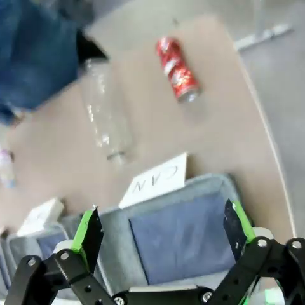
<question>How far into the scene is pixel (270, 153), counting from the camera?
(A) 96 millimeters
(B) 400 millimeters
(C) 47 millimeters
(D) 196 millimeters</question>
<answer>B</answer>
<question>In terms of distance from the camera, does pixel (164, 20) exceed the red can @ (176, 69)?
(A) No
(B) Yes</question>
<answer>B</answer>
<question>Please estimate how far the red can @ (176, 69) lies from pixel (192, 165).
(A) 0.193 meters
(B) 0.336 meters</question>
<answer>A</answer>
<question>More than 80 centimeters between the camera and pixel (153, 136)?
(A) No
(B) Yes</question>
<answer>A</answer>
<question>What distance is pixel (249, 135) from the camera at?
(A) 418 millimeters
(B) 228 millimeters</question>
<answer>A</answer>
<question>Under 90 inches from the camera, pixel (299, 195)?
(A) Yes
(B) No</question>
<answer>A</answer>
